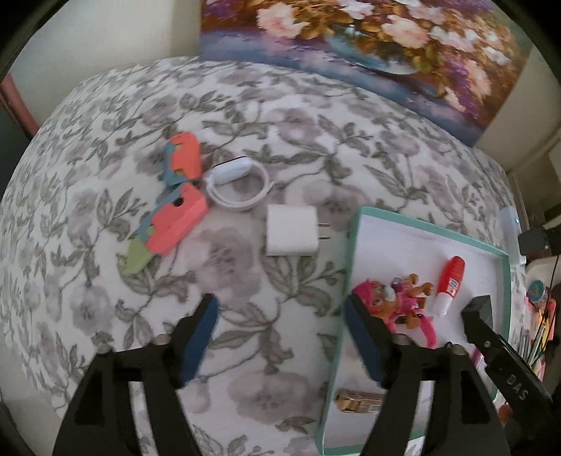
Operator: How far from the camera would you say the white plug charger at x=292, y=230 is in centimetres? Number only.
Robot: 17.3
Operator: Can you tell me whether the point at x=148, y=307 or the small white case at x=238, y=185 is closer to the camera?
Robot: point at x=148, y=307
Operator: Camera-to-point at x=168, y=195 range in centimetres? Number only.
Robot: 20.1
Operator: How far would I have to move to get from the small white case at x=238, y=185 to the white plug charger at x=292, y=230 in a straight line in centimetres? Number only.
Robot: 7.9
Operator: What is the distance between the camera and the point at x=234, y=182 in centimetres? Number only.
Robot: 21.0
Operator: Depth check: which is nearer the camera, the point at x=204, y=286 or the point at x=423, y=105?
Robot: point at x=204, y=286
Operator: At what distance from the camera does the point at x=136, y=333 appear in centimetres? Number only.
Robot: 15.6
Operator: What distance separates the point at x=239, y=270 from the camera in centimetres? Number only.
Robot: 18.5
